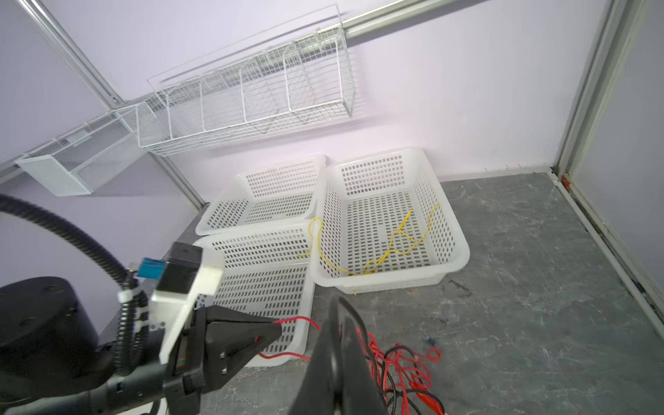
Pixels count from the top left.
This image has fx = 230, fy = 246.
> Does the gap between the lens and the point at (305,161) exceed 100 centimetres? Answer in JSON.
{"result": false}
> Does the gap between the lens and the point at (176,355) exceed 11 centimetres? Answer in JSON.
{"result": true}
> Does the gap between the lens and the point at (523,295) exceed 78 centimetres? Answer in JSON.
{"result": false}
> Does the gap between the lens and the point at (365,107) exceed 100 centimetres? Answer in JSON.
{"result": false}
